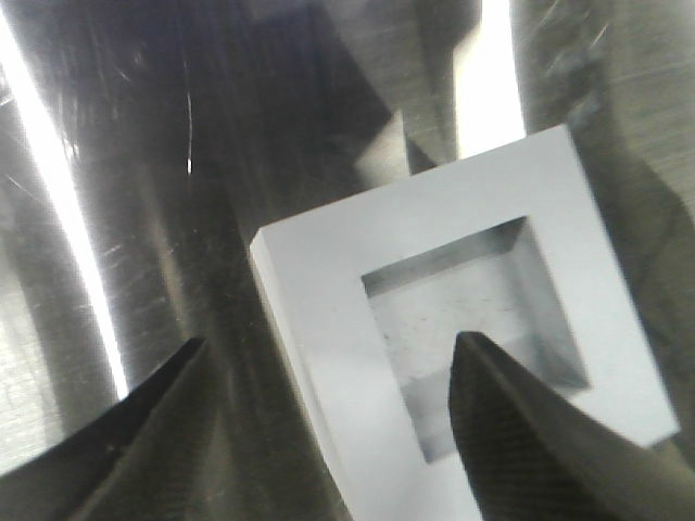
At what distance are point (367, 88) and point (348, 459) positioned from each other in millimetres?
152

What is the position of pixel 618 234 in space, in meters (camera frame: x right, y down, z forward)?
(0.126, -0.002, 0.242)

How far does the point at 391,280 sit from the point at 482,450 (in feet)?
0.251

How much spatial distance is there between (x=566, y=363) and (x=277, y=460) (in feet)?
0.385

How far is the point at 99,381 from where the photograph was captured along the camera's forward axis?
0.199m

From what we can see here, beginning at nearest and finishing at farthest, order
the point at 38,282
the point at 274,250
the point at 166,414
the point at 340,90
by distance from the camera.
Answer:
1. the point at 166,414
2. the point at 274,250
3. the point at 38,282
4. the point at 340,90

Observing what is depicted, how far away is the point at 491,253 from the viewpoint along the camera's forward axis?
0.158m

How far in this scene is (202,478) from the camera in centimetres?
20.9

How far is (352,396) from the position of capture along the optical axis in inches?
5.28

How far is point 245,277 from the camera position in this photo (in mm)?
212

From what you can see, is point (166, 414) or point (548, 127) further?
point (548, 127)

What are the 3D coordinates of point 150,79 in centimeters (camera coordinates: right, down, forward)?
(-7.3, -6.3, 21.2)

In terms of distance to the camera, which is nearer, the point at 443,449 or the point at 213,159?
the point at 443,449

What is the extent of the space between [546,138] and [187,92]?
13.8cm

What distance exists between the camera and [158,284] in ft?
0.672

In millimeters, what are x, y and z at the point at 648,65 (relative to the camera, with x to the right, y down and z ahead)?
(148, -82, 256)

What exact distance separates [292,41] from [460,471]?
17.3 centimetres

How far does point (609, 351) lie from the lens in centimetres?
14.7

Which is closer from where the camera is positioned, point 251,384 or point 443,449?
point 443,449

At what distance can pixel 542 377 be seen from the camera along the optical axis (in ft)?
0.506

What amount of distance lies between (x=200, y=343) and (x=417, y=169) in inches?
5.37

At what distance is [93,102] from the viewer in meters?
0.208

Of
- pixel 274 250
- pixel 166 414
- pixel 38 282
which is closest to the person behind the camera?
pixel 166 414
